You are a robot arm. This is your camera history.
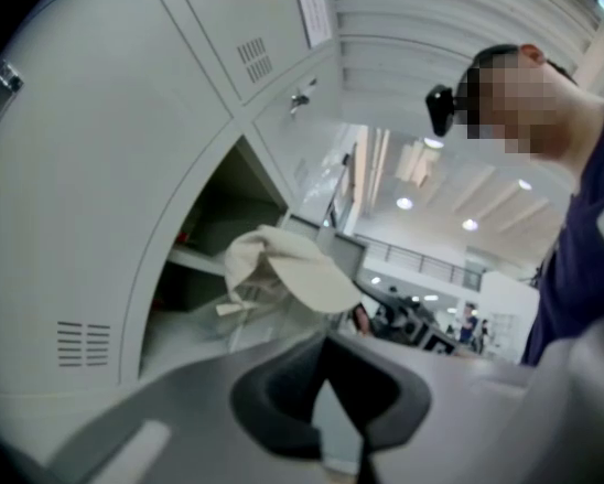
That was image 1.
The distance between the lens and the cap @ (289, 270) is 23 cm.
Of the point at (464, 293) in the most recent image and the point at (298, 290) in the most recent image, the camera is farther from the point at (464, 293) in the most recent image.
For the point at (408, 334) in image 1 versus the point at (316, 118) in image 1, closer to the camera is the point at (408, 334) in image 1.
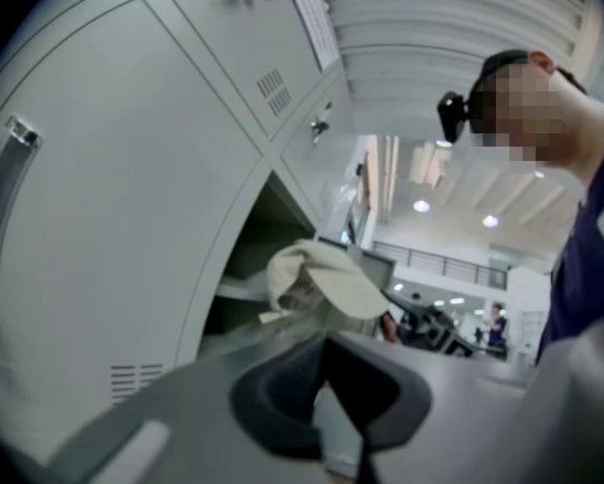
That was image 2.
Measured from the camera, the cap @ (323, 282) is 25 cm away.
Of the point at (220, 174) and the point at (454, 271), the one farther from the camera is the point at (454, 271).
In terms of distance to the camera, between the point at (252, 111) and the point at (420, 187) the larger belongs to the point at (420, 187).
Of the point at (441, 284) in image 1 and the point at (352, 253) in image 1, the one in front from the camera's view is the point at (352, 253) in image 1.
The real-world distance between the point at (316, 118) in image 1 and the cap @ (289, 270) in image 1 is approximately 44 cm.
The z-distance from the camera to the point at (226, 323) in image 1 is 45 cm.
